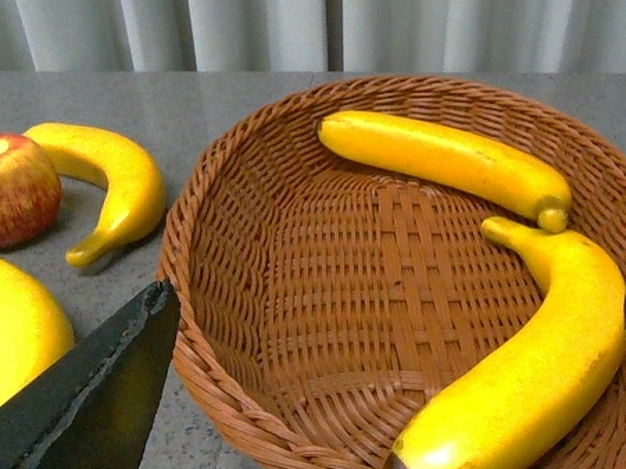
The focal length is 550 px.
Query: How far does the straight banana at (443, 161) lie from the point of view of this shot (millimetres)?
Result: 378 millimetres
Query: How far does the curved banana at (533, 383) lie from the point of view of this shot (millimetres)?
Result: 216 millimetres
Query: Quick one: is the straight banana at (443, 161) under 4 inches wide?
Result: Yes
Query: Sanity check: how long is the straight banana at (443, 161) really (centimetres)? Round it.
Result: 18 centimetres
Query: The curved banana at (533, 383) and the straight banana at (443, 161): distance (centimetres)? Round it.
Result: 19 centimetres
